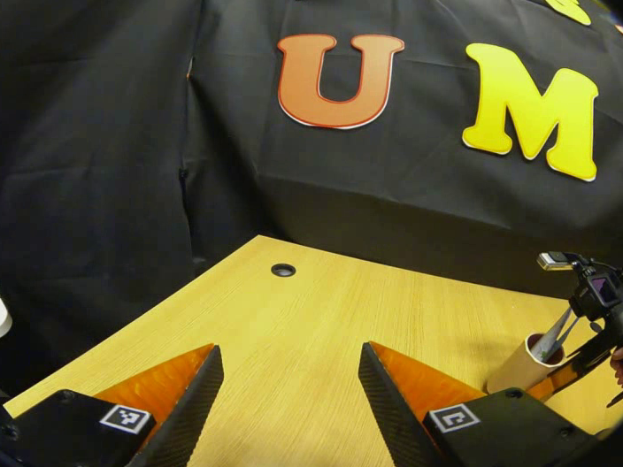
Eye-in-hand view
[request] Can you tell how far pixel x=187, y=159 is from the camera? Give it in cm. Use a full sentence.
[reply] The scene depth at pixel x=187, y=159 is 68.9 centimeters.
[request] what depth is pixel x=81, y=297 at
Give it in cm. Use a full sentence.
[reply] Pixel x=81, y=297 appears at a camera distance of 55.7 centimeters.
[request] Let me know the depth of pixel x=372, y=362. Give it in cm. Use a full sentence.
[reply] Pixel x=372, y=362 is at a depth of 12.8 centimeters.
[request] Would you say pixel x=299, y=34 lies more than 30 centimeters from where the camera is? Answer yes or no.
[reply] Yes.
[request] Kindly provide the distance between pixel x=499, y=195 and pixel x=365, y=134. Give it in cm. Use a full sentence.
[reply] Measured point to point, pixel x=499, y=195 and pixel x=365, y=134 are 33.1 centimeters apart.
